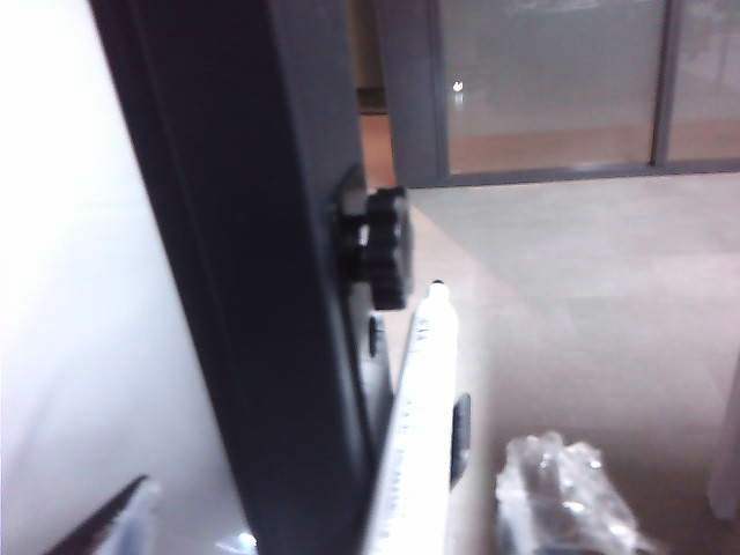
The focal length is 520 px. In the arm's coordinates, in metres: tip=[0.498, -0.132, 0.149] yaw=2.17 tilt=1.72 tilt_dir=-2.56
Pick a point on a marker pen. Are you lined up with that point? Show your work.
Marker pen: at (419, 416)
Spot straight below the gripper: (327, 480)
Offset right in the image: about 0.017 m
Offset up in the image: about 0.023 m
Image right, in the arm's axes = (cos(yaw), sin(yaw)) = (cos(2.17), sin(2.17)) = (-0.564, 0.826)
Image up, in the arm's axes = (-sin(yaw), cos(yaw)) = (-0.826, -0.564)
Move = offset right * image right + offset up * image up = 0.017 * (-0.564, 0.826) + 0.023 * (-0.826, -0.564) = (-0.029, 0.001) m
New position = tip + move = (0.498, -0.132) + (-0.029, 0.001) = (0.469, -0.131) m
Distance to move = sqrt((-0.029)^2 + 0.001^2) = 0.029 m
Lined up (within 0.02 m)? 0.029 >= 0.02, so no
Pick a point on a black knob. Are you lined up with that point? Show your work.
Black knob: at (377, 245)
Spot straight below the gripper: (327, 480)
Offset right in the image: about 0.012 m
Offset up in the image: about 0.012 m
Image right, in the arm's axes = (cos(yaw), sin(yaw)) = (cos(2.17), sin(2.17)) = (-0.564, 0.826)
Image up, in the arm's axes = (-sin(yaw), cos(yaw)) = (-0.826, -0.564)
Move = offset right * image right + offset up * image up = 0.012 * (-0.564, 0.826) + 0.012 * (-0.826, -0.564) = (-0.017, 0.003) m
New position = tip + move = (0.498, -0.132) + (-0.017, 0.003) = (0.481, -0.129) m
Distance to move = sqrt((-0.017)^2 + 0.003^2) = 0.017 m
Lined up (within 0.02 m)? 0.017 < 0.02, so yes
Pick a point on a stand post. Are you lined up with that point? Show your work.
Stand post: at (267, 289)
Spot straight below the gripper: (327, 480)
Offset right in the image: about -0.006 m
Offset up in the image: about 0.007 m
Image right, in the arm's axes = (cos(yaw), sin(yaw)) = (cos(2.17), sin(2.17)) = (-0.564, 0.826)
Image up, in the arm's axes = (-sin(yaw), cos(yaw)) = (-0.826, -0.564)
Move = offset right * image right + offset up * image up = -0.006 * (-0.564, 0.826) + 0.007 * (-0.826, -0.564) = (-0.002, -0.009) m
New position = tip + move = (0.498, -0.132) + (-0.002, -0.009) = (0.496, -0.141) m
Distance to move = sqrt((-0.002)^2 + (-0.009)^2) = 0.009 m
Lined up (within 0.02 m)? 0.009 < 0.02, so yes
